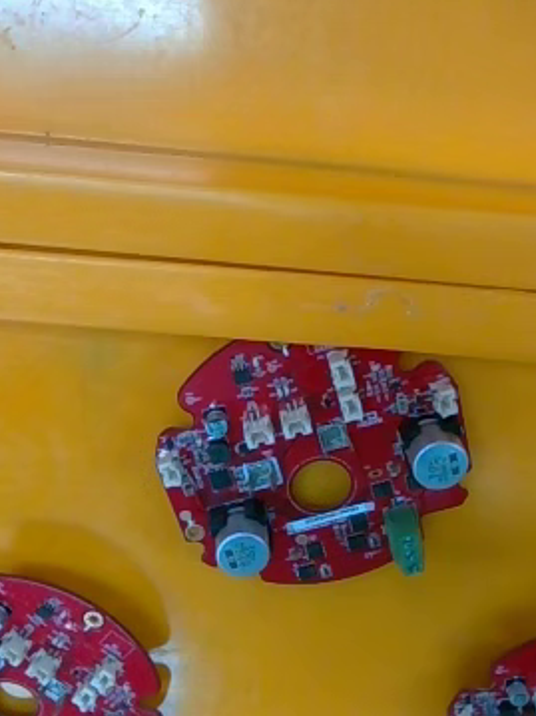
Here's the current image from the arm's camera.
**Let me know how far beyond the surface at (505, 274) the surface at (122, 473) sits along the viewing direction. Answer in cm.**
8

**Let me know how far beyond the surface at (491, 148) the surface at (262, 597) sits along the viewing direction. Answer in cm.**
3

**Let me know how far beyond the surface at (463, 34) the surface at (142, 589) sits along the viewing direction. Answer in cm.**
4

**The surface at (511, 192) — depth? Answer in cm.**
22

